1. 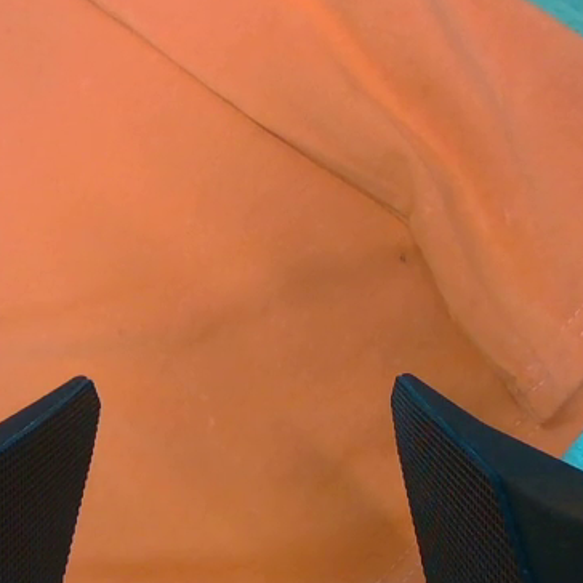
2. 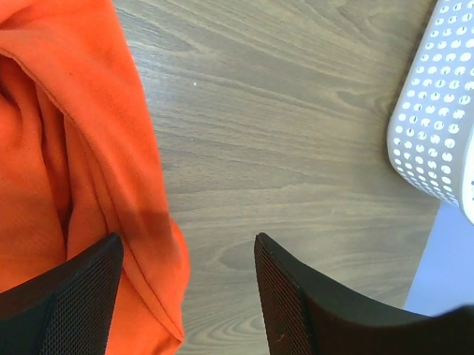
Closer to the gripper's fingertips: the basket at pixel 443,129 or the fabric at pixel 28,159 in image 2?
The fabric.
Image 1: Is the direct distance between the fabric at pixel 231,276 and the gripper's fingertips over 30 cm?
Nope.
